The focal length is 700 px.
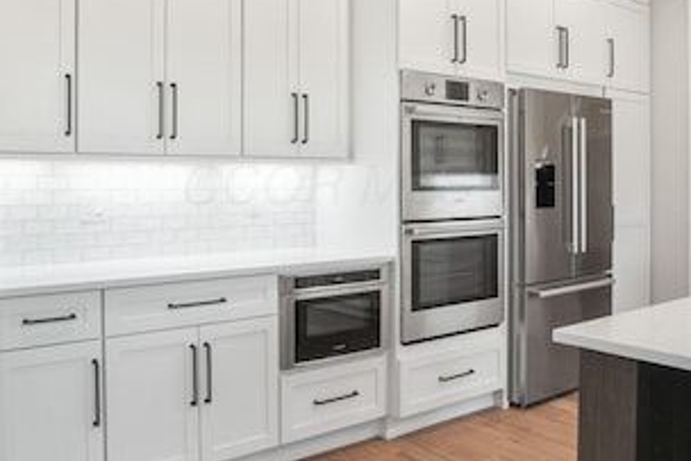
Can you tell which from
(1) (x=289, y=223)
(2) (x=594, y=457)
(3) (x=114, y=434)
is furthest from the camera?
(1) (x=289, y=223)

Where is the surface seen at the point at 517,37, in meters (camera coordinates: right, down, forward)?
(0.97, -1.10, 3.93)

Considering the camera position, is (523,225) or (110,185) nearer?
(110,185)

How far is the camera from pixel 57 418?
2498 mm

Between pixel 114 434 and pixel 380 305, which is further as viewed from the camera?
pixel 380 305

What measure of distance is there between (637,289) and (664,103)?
129cm

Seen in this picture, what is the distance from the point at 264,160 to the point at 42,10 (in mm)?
1174

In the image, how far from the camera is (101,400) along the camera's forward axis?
2585 mm

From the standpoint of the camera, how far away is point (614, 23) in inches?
180

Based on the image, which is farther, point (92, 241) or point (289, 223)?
point (289, 223)

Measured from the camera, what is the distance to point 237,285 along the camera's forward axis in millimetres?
2918

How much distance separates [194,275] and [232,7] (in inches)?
50.5

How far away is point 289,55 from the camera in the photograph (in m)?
3.38

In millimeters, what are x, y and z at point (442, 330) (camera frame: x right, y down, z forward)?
(487, 501, 3615)

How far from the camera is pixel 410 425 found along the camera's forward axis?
360cm

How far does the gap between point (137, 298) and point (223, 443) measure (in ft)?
2.40

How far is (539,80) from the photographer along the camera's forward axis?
4086 millimetres

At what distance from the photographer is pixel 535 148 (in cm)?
390

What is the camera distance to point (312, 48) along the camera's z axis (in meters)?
3.47

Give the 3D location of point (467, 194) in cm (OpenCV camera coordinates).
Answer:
(63, -20, 368)

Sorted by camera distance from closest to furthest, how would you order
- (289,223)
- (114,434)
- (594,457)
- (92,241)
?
1. (594,457)
2. (114,434)
3. (92,241)
4. (289,223)

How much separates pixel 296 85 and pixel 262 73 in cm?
20

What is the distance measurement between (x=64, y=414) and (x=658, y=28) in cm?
443
